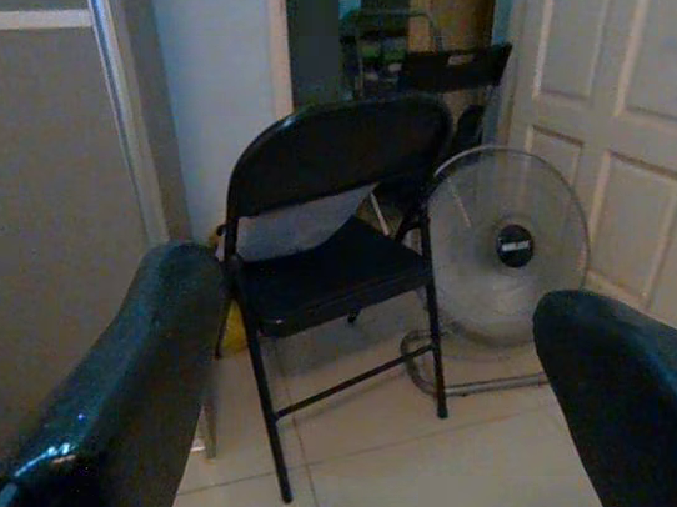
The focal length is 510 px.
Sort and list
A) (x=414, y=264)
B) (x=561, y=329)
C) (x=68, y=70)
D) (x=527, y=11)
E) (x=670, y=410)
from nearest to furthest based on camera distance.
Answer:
1. (x=670, y=410)
2. (x=561, y=329)
3. (x=68, y=70)
4. (x=414, y=264)
5. (x=527, y=11)

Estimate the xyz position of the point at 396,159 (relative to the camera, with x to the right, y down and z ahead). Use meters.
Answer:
(0.097, -0.157, 0.850)

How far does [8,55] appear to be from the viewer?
69.6cm

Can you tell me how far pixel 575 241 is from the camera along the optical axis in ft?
3.696

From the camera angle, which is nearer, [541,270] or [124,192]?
[124,192]

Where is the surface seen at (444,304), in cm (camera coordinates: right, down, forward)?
(21.9, 10.5, 105.7)

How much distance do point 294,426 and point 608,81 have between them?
3.424 ft

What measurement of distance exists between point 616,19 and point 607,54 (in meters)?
0.073

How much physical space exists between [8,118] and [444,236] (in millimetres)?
779

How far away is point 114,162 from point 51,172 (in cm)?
8.9

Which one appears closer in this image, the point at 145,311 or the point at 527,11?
the point at 145,311

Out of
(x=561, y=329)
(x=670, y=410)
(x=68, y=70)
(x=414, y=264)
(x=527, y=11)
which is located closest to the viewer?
(x=670, y=410)

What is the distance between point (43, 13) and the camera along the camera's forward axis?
695 mm

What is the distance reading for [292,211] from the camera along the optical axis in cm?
85.6

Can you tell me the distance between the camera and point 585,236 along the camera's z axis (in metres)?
1.139

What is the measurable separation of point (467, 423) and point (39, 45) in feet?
3.270

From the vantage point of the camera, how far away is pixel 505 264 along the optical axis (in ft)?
3.439

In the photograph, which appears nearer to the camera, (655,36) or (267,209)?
(267,209)

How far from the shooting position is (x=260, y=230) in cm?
86.8

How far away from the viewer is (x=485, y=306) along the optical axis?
1.062 meters

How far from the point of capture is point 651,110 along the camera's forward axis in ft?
3.515

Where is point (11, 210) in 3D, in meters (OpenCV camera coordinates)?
(-0.490, -0.065, 0.769)

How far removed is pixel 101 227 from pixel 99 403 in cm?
83.0
